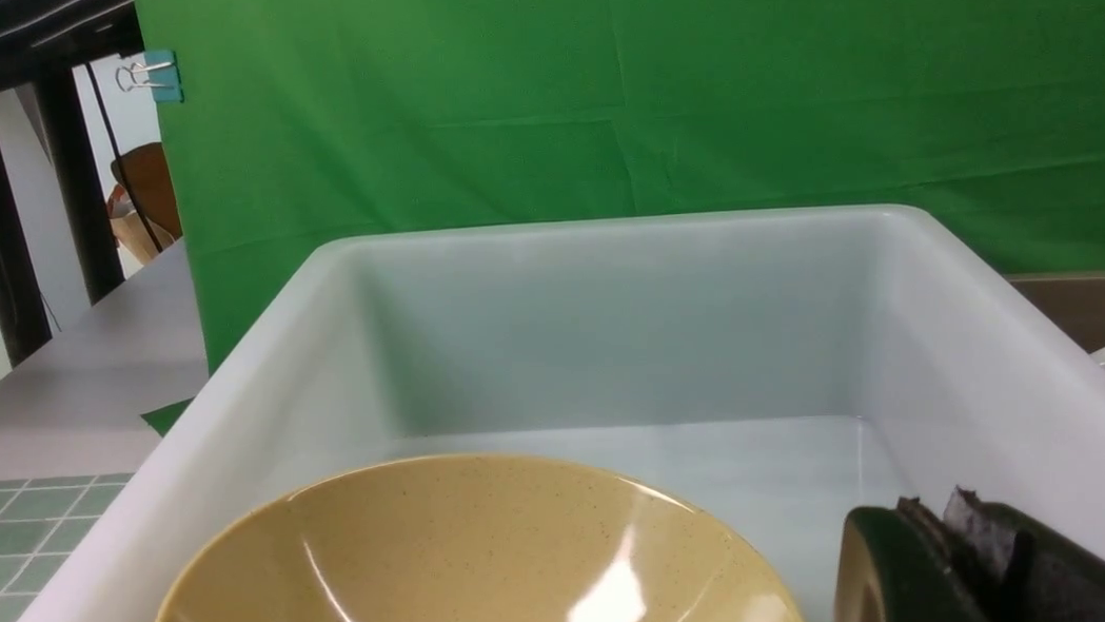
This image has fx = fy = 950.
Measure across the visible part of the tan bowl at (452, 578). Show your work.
Physical span ≈ 22.1 cm
Opposite edges: (178, 579), (777, 579)
Apparent span = 777 - 178 = 599 px
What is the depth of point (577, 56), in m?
0.626
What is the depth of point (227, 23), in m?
0.629
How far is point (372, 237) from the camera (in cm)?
64.9
